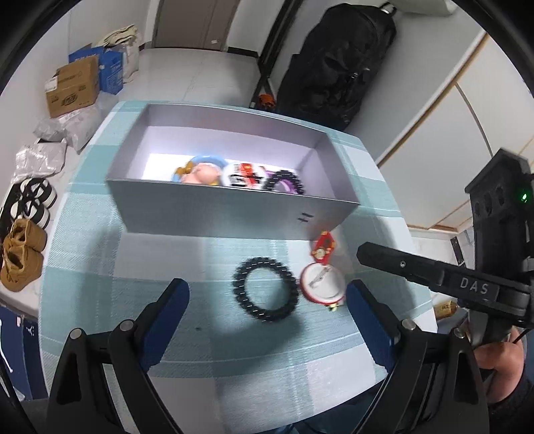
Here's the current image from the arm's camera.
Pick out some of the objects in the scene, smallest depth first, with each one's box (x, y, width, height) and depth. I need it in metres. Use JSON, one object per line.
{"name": "black coiled hair tie", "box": [233, 257, 65, 65], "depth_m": 0.152}
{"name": "round pin badge", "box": [300, 262, 46, 44], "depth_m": 0.171}
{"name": "gray box", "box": [106, 103, 252, 137], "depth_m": 0.172}
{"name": "round pin badge", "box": [221, 163, 47, 27], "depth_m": 0.180}
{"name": "red charm", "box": [311, 231, 24, 34], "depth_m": 0.184}
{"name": "black coiled hair tie", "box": [263, 170, 42, 25], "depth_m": 0.185}

